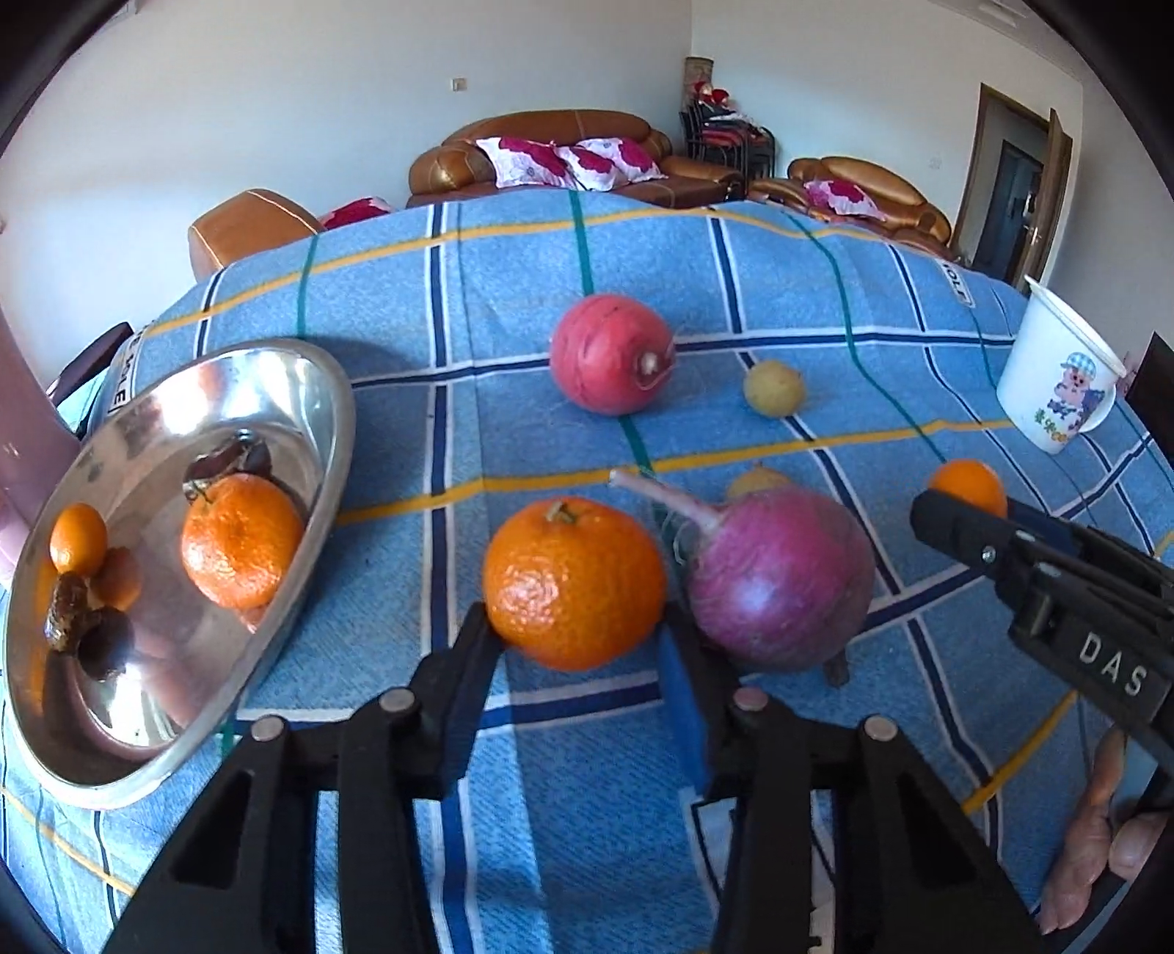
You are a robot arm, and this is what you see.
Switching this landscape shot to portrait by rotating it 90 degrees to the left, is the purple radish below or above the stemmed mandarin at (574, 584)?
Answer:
above
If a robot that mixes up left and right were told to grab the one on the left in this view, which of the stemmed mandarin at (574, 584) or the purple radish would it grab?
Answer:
the purple radish
